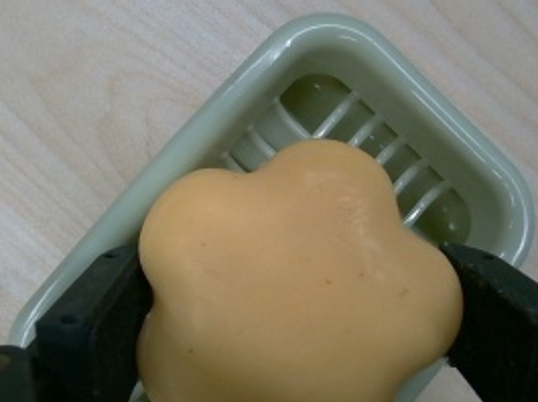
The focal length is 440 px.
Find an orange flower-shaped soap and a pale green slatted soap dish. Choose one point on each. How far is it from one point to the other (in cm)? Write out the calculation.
Orange flower-shaped soap: at (307, 309), depth ≈ 7.5 cm
Pale green slatted soap dish: at (329, 86), depth ≈ 12.0 cm
Gap in the image plane ≈ 5.5 cm
Depth gap = 12.0 - 7.5 = 4.5 cm
Distance = √(gap in the image plane² + depth gap²) = √(5.5² + 4.5²) = 7.1 cm
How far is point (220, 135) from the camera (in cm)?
11.0
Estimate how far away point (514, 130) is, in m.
0.146
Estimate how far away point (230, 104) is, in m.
0.108
